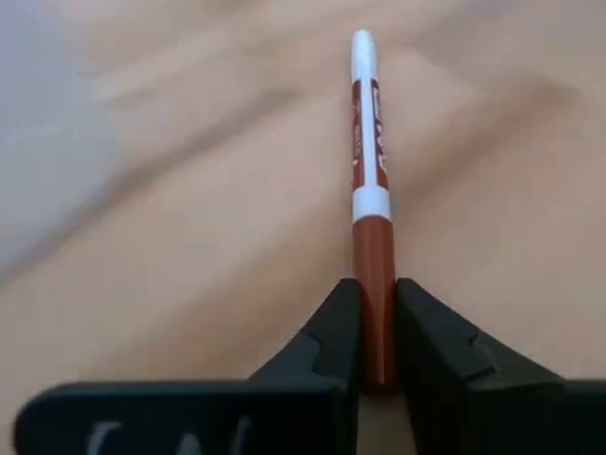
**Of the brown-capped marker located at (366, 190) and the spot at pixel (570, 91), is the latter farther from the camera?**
Yes.

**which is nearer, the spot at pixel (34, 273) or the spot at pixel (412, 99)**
spot at pixel (34, 273)

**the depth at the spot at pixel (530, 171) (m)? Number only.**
0.125

